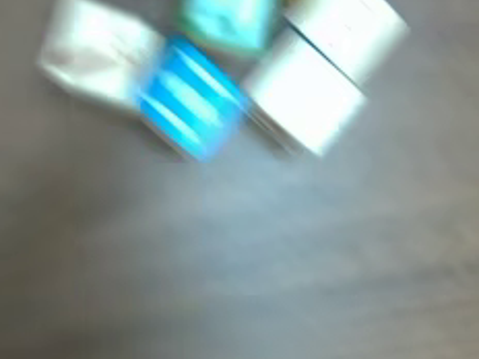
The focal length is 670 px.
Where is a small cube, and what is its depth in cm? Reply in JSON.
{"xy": [195, 104], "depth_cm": 24.6}
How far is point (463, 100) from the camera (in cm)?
28.7
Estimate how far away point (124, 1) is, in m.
0.27
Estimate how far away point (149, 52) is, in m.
0.24
